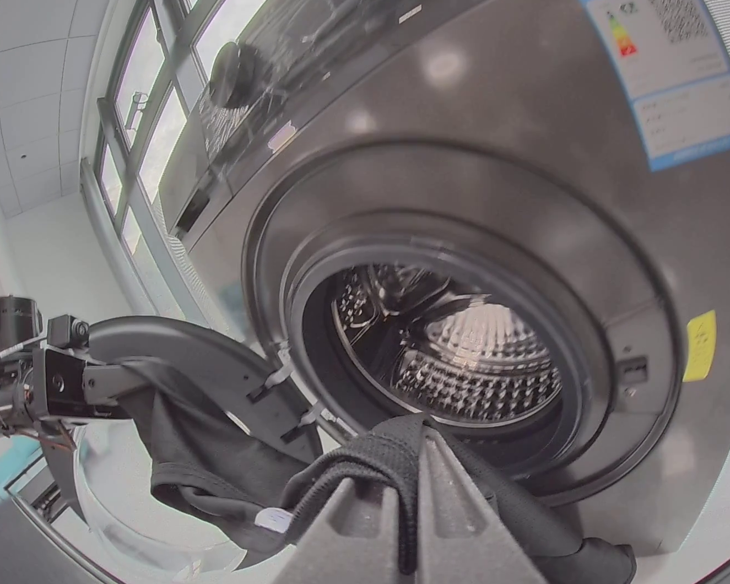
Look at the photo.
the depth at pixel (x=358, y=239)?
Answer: Looks like 220 mm.
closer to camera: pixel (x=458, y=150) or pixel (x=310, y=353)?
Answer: The nearer one is pixel (x=458, y=150).
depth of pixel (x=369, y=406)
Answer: I'd say 406 mm.
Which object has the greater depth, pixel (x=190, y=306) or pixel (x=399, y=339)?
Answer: Pixel (x=190, y=306) is further.
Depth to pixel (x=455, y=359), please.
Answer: It's roughly 562 mm from the lens.
